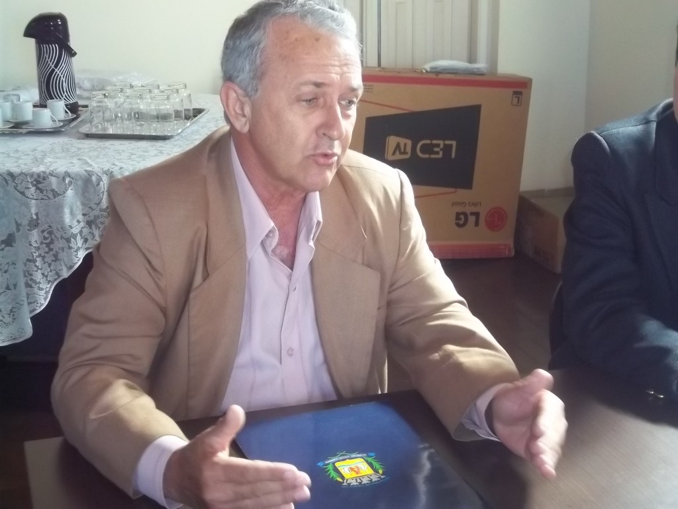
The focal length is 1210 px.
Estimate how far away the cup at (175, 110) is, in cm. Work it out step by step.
Edge pixels: (167, 87), (178, 132)
True size ≈ 14.1 cm
Size in pixels = √((178 - 167)² + (132 - 87)²) = 46 px
Distance = focal length · true size / size in pixels = 1210 · 14.1 / 46 = 370.9 cm
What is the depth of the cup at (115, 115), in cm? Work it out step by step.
Edge pixels: (114, 91), (114, 133)
True size ≈ 12.6 cm
Size in pixels = 133 - 91 = 42 px
Distance = focal length · true size / size in pixels = 1210 · 12.6 / 42 = 363.0 cm
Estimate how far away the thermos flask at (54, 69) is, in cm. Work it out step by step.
Edge pixels: (46, 12), (70, 113)
True size ≈ 33.1 cm
Size in pixels = √((70 - 46)² + (113 - 12)²) = 104 px
Distance = focal length · true size / size in pixels = 1210 · 33.1 / 104 = 385.1 cm
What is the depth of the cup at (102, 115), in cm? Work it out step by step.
Edge pixels: (99, 95), (100, 133)
True size ≈ 11.1 cm
Size in pixels = √((100 - 99)² + (133 - 95)²) = 38 px
Distance = focal length · true size / size in pixels = 1210 · 11.1 / 38 = 353.4 cm
